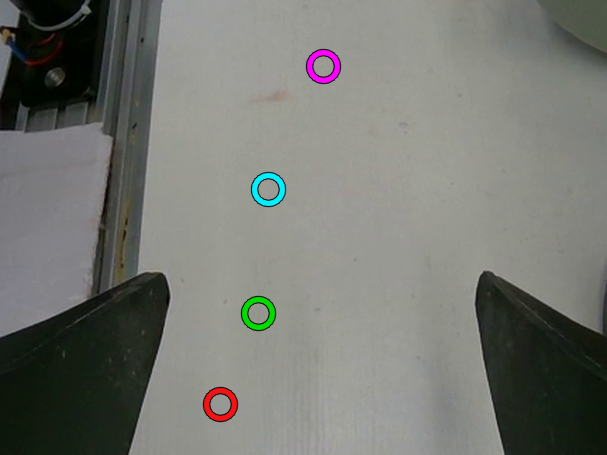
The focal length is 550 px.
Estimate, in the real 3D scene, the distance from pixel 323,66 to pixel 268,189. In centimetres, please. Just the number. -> 10.8
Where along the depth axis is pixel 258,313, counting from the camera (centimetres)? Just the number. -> 37.3
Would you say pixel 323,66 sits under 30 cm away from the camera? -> No.
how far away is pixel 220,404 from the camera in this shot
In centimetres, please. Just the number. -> 35.9
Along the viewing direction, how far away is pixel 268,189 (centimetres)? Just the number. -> 40.5
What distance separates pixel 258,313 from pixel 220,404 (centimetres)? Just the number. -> 6.3
